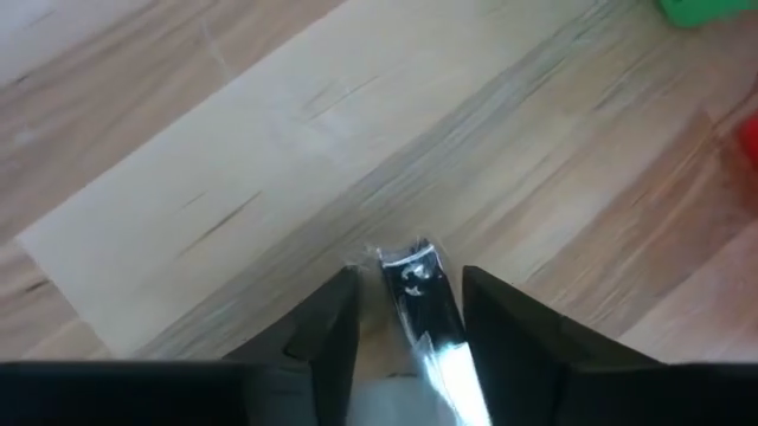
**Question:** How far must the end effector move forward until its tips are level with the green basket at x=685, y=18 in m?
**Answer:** 0.027 meters

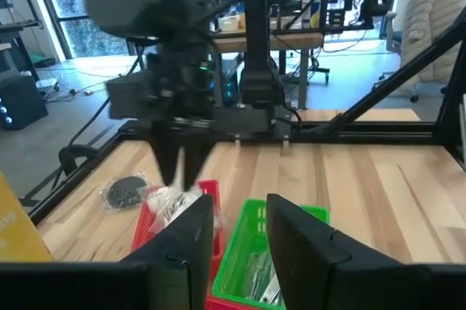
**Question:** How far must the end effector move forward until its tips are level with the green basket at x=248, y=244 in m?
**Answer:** 0.226 meters

